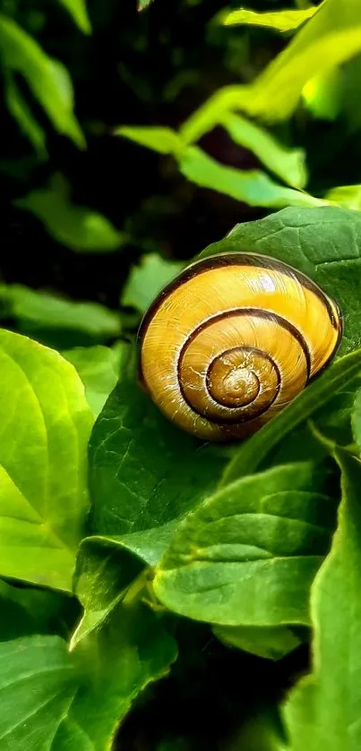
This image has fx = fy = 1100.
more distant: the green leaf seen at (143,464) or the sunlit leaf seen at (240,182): The sunlit leaf.
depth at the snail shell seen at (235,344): 0.110 m.
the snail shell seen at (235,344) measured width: 0.020 m.
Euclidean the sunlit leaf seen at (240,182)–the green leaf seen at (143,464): 0.053 m.
